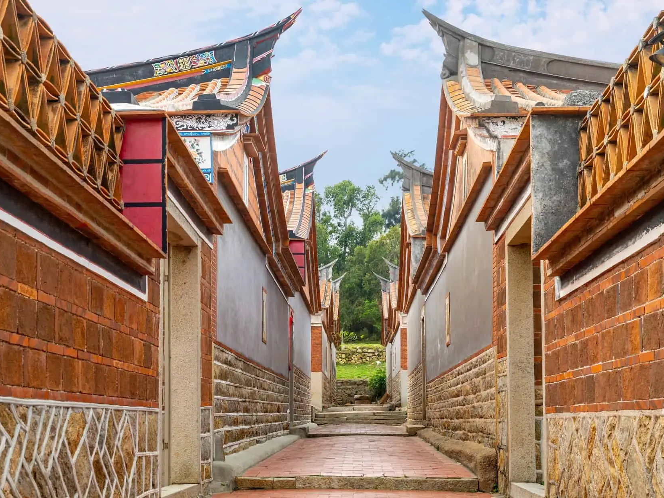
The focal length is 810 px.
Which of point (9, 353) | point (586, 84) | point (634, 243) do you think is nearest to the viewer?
point (9, 353)

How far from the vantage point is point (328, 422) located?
76.0ft

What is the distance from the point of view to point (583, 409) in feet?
16.5

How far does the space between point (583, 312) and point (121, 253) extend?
290 cm

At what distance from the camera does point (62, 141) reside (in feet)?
13.4

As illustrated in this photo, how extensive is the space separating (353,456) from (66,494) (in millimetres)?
7700

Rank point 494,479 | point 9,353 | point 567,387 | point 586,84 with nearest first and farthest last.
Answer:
point 9,353 < point 567,387 < point 494,479 < point 586,84

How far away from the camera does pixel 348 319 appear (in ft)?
170

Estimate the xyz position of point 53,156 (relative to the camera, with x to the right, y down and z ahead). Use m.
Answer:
(-1.21, -0.40, 3.59)

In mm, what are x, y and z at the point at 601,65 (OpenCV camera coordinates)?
(3442, -2339, 10248)

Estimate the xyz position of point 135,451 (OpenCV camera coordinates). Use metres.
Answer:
(-1.27, 1.31, 5.31)

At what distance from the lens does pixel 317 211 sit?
6342cm

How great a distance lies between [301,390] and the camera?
20.9 meters

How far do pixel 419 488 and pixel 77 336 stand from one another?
5.13m

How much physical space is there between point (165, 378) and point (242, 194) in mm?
3688

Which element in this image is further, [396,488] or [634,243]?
[396,488]

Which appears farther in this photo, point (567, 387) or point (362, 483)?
point (362, 483)

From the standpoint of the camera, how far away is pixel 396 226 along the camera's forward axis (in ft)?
192

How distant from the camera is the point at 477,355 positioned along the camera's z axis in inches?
385

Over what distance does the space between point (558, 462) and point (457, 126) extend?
22.8 feet

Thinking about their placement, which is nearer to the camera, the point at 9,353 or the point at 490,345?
the point at 9,353

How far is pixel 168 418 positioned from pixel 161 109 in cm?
401

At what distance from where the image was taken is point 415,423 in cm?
1902
